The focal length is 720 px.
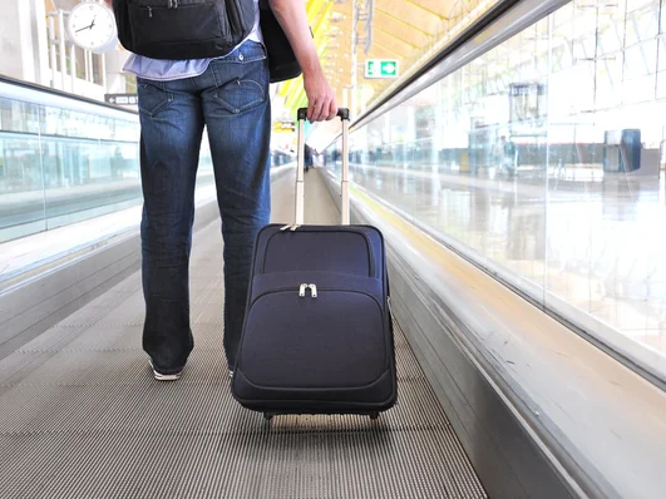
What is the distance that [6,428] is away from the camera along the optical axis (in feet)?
6.75

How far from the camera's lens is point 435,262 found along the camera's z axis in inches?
118

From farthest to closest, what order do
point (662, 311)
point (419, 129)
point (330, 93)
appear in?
point (419, 129)
point (330, 93)
point (662, 311)

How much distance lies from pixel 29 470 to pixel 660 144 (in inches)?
63.2

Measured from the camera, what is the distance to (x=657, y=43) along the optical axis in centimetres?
138

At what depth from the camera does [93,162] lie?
5.33 m

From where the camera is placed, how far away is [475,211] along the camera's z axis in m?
3.06

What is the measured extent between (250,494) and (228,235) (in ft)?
3.39

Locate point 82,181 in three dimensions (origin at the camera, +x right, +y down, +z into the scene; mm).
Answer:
(-1740, -474, 4999)

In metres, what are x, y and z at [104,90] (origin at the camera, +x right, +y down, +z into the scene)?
(-6.37, -4.43, 20.12)

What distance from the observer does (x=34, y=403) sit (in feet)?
7.43

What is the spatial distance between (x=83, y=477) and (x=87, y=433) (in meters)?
0.29

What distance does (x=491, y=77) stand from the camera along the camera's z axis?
276cm

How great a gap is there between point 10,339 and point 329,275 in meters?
1.58

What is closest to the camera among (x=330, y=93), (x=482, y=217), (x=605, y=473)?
(x=605, y=473)

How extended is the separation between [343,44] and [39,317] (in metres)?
50.6

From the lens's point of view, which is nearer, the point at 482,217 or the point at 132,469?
the point at 132,469

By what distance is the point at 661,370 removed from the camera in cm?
128

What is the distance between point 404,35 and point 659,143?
162 ft

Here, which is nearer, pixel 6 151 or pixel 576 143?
pixel 576 143

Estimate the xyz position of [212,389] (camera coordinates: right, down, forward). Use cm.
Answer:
(-40, 47, 241)

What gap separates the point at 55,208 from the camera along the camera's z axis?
4402mm

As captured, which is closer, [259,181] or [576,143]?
[576,143]
